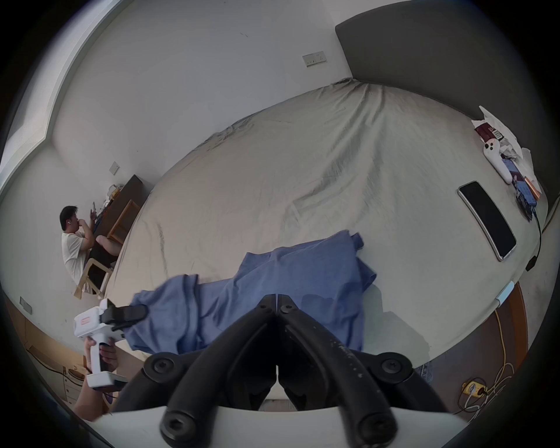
### What depth does the camera see point column 231, row 136 at? Answer in mm.
928 mm

### Estimate the real-world distance between point column 424, row 246 and point column 395, row 146. Answer in mm.
266 mm

### what depth is point column 395, row 146 at
Answer in mm.
311 mm

### Which lies at a shorter distance from the camera: point column 424, row 246 or point column 268, row 83?
point column 424, row 246

### Could you check which is nearer to the camera, point column 265, row 237 or point column 159, row 118?
point column 265, row 237

### Tell me if point column 401, row 225 is beyond 94 mm from the camera. Answer yes or no.
yes

### What's the spatial distance between point column 231, row 136 and point column 265, row 237? Answer in mm.
897 mm

### How far is it from point column 268, row 83 over to point column 159, row 118? Answer in mm.
955 mm

